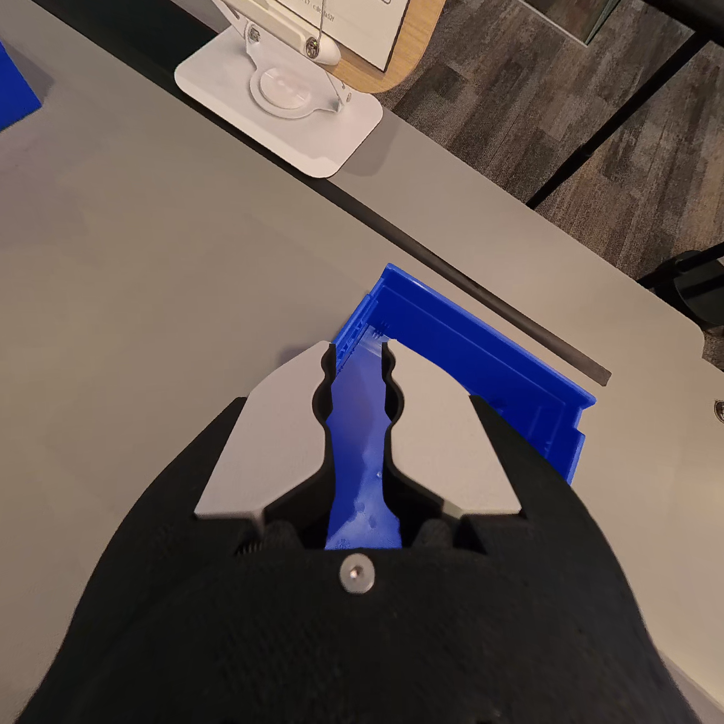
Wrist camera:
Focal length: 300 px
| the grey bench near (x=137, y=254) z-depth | 12.3 in. |
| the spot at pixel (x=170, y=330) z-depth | 11.9 in. |
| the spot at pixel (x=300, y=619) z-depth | 1.8 in. |
